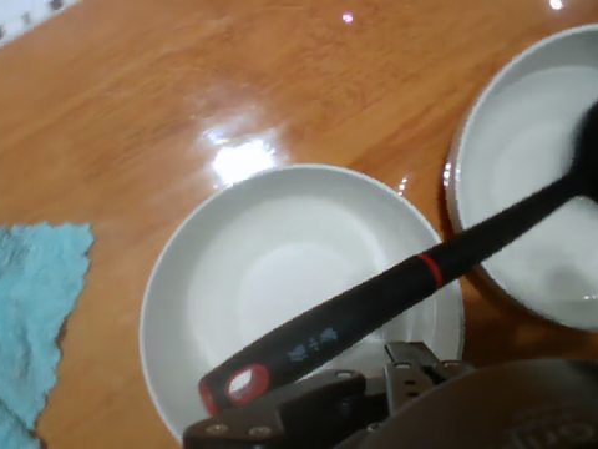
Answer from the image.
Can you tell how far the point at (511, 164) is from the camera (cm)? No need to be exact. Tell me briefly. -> Along the camera's viewing axis, the point at (511, 164) is 39 cm out.
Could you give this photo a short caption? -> Gripper near tableware on a shiny table
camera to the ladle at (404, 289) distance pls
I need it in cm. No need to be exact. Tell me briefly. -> From the viewpoint of this photo, the ladle at (404, 289) is 28 cm away.
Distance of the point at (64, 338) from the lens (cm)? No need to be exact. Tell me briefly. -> The distance between the lens and the point at (64, 338) is 40 cm.
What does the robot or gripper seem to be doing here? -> Handling a kitchen utensil
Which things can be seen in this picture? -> There are two white bowls or dishes, a black utensil with red accents, a light blue cloth, a glossy wooden table and part of a dark gripper.
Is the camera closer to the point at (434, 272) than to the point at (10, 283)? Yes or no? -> yes
